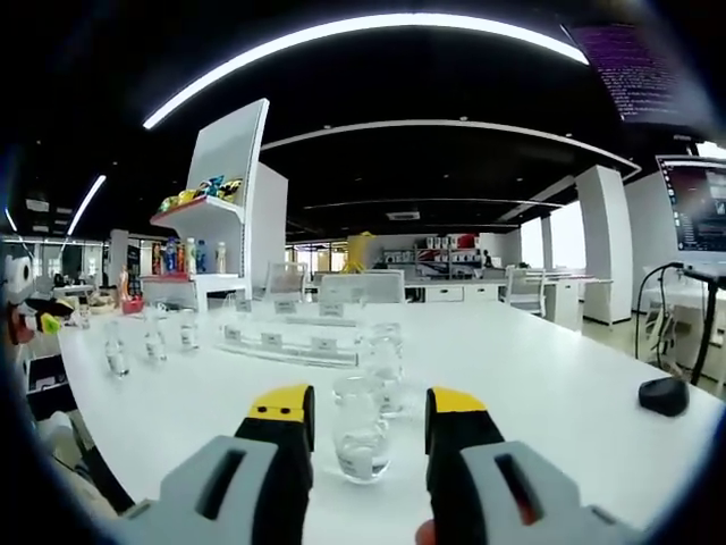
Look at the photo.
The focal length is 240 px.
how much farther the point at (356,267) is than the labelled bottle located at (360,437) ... 2.61 m
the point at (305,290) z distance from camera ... 2.54 m
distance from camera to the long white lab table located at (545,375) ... 0.28 m
